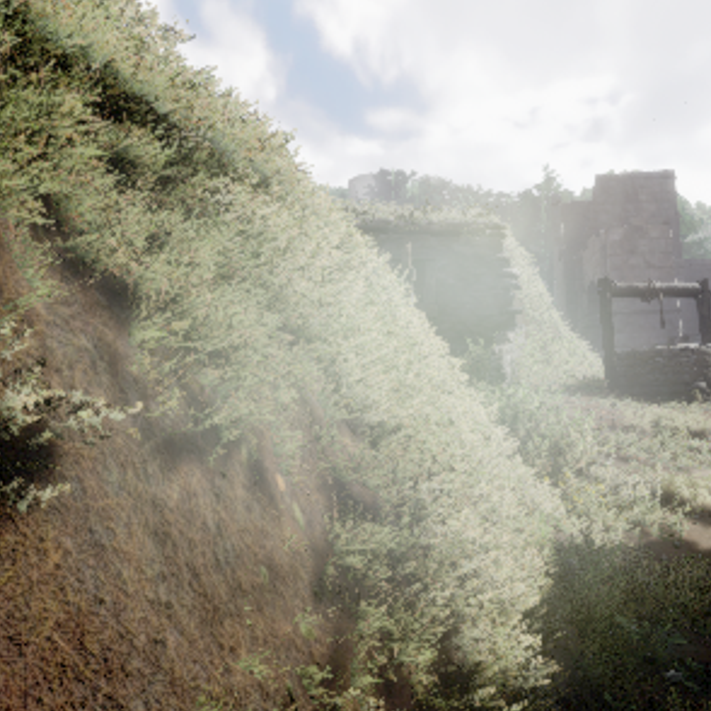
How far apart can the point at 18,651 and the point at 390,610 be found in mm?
1215

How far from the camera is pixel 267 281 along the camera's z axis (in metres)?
3.07

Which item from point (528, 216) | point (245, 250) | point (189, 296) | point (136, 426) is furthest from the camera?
point (528, 216)

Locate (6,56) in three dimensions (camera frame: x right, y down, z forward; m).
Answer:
(-0.89, -0.79, 2.10)

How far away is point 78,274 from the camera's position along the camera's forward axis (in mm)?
2290

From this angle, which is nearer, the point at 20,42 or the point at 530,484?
the point at 20,42

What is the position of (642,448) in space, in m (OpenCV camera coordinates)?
(3.09, 0.99, 8.15)

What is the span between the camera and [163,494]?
2.23 m

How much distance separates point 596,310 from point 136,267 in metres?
34.8

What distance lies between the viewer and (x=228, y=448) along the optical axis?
2.53 meters

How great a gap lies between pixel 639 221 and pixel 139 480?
30.6 meters

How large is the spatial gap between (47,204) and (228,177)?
878 mm

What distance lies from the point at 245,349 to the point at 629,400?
960 cm

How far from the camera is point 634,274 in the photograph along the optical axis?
2964 cm

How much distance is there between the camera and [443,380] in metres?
5.71

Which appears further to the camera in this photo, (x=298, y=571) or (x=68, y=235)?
(x=298, y=571)

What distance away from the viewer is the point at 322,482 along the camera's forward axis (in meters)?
2.93

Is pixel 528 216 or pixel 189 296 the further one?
pixel 528 216

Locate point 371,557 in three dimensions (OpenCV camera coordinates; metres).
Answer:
(0.08, 0.67, 2.82)

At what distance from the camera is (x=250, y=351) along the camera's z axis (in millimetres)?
2697

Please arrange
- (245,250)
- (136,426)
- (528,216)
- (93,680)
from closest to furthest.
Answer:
(93,680) → (136,426) → (245,250) → (528,216)

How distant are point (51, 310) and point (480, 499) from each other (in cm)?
262

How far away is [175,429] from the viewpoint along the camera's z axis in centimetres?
236
